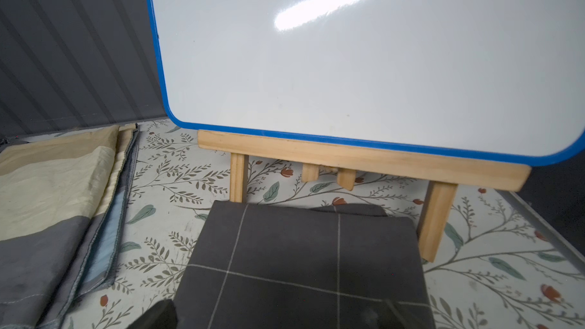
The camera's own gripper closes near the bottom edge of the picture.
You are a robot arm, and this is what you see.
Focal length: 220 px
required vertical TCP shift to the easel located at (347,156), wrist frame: 4 cm up.
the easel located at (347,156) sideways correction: 5 cm to the right.
